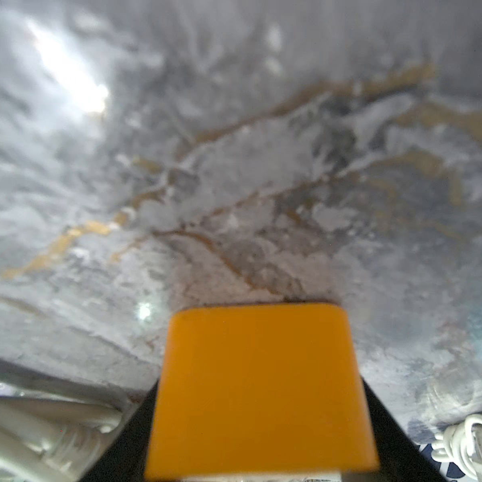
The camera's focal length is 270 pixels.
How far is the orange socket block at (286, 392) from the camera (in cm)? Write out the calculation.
Physical size ≈ 4.8 cm
Edges: (158, 392), (364, 392)
Size in pixels = 364 - 158 = 206 px
Distance from the camera = focal length · physical size / size in pixels = 270 · 4.8 / 206 = 6.3 cm
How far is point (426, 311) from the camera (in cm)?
8.2
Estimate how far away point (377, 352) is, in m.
0.11
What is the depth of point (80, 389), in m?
0.11
